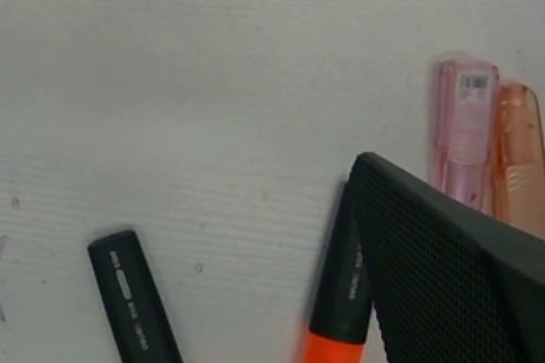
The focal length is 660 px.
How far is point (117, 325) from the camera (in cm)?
30.2
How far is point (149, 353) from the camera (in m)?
0.301
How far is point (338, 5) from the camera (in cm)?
31.2
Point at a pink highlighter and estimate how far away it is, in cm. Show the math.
Pixel: (466, 83)
Opposite edges: (433, 130), (492, 136)
Size in pixels = √((492 − 433)² + (136 − 130)²) = 59 px
True size ≈ 2.7 cm
Distance = focal length × true size ÷ size in pixels = 660 × 2.7 ÷ 59 = 30.2 cm
